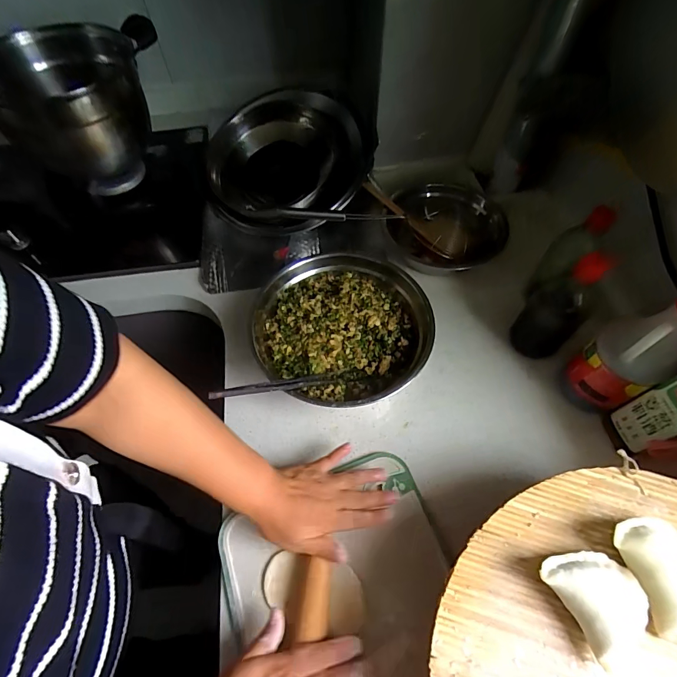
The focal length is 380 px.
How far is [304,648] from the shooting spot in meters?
0.376

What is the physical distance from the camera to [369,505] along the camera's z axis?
0.460 m

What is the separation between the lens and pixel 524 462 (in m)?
0.528

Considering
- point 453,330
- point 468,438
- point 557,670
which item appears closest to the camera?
point 557,670

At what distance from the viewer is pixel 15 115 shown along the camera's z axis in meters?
0.654

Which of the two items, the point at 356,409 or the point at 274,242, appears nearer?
the point at 356,409

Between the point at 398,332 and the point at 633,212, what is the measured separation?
1.153 ft

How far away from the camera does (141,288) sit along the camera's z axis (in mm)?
743

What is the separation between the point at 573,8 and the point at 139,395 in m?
0.727

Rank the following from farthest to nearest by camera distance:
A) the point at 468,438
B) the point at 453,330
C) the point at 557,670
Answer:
the point at 453,330, the point at 468,438, the point at 557,670

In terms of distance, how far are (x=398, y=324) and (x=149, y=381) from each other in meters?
0.367

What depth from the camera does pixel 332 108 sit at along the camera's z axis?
1052mm

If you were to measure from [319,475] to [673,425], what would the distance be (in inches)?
16.35

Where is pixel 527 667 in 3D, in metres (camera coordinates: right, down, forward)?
(0.156, 0.272, 0.316)

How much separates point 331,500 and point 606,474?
0.295m

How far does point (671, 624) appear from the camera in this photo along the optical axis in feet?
1.047

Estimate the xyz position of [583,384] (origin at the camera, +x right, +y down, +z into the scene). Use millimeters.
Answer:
(335, 63, 524)

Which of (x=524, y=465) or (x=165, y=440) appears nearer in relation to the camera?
(x=165, y=440)

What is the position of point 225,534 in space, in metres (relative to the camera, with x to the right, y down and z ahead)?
(-0.140, 0.244, 0.476)

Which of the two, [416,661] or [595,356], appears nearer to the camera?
[416,661]

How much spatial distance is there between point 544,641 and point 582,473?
0.514ft

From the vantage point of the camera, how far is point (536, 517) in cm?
37.3

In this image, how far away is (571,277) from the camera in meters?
0.516
